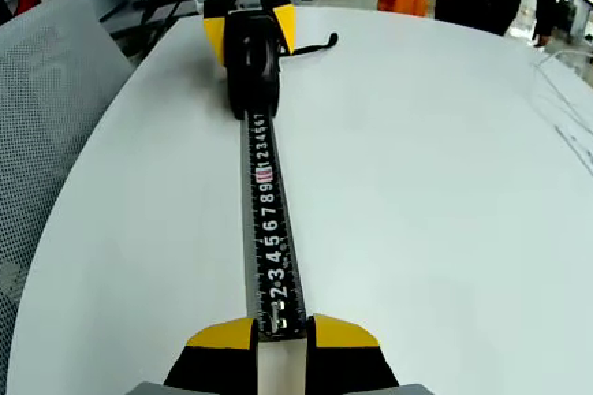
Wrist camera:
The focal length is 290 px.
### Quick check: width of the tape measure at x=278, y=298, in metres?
0.023 m

